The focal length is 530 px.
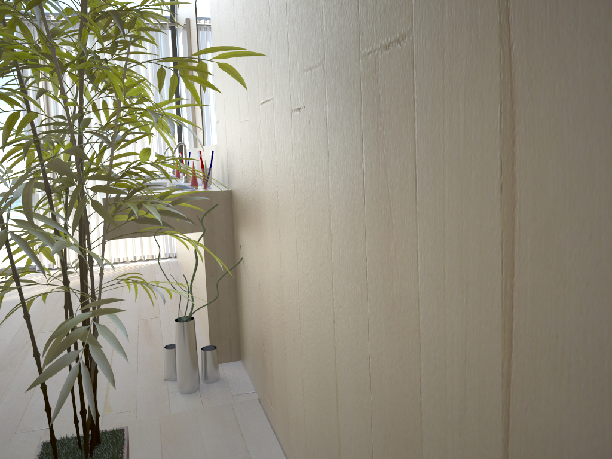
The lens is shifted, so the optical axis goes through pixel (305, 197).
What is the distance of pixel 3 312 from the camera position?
3316mm

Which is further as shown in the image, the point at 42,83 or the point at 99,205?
the point at 42,83

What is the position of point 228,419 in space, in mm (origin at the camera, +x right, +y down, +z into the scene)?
(-275, 784, 1867)

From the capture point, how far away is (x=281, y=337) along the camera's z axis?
5.22 feet

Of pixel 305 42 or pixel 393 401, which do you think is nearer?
pixel 393 401

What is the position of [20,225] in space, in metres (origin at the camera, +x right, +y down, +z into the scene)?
(-0.50, 0.05, 0.92)

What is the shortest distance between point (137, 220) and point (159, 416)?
1.08 m

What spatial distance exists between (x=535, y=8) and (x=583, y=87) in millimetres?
98

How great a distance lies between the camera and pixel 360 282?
0.96 meters

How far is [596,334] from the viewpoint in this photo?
46 centimetres

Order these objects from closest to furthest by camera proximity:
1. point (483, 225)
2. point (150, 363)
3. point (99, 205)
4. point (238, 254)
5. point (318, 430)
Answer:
1. point (483, 225)
2. point (99, 205)
3. point (318, 430)
4. point (238, 254)
5. point (150, 363)

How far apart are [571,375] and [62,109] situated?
460 centimetres

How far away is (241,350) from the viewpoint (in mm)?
2345

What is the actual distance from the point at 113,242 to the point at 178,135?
1.09 m

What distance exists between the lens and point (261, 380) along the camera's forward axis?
195 cm

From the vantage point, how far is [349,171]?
0.98 meters

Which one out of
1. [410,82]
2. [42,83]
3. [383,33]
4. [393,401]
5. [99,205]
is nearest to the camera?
[410,82]

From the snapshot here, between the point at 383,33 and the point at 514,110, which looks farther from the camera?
the point at 383,33

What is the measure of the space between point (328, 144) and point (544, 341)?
2.11ft

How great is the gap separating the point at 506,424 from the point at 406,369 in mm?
235

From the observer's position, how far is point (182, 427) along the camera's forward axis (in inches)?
72.0

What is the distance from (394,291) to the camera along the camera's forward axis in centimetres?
83

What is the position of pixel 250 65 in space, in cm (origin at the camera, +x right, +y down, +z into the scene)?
(-18, -44, 176)
